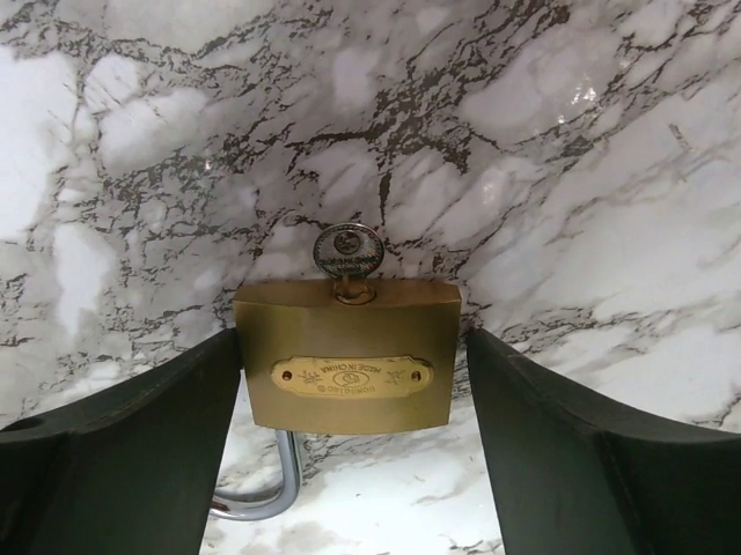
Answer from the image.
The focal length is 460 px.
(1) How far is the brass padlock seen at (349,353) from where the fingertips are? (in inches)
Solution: approx 0.6 inches
